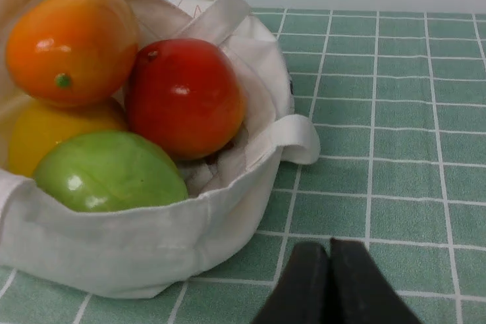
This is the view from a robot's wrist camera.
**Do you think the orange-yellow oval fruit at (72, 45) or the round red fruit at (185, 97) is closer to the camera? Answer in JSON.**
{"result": "orange-yellow oval fruit"}

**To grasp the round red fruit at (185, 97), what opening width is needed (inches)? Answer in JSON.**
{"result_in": 2.9}

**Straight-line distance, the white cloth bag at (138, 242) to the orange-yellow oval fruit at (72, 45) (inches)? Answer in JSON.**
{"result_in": 4.1}

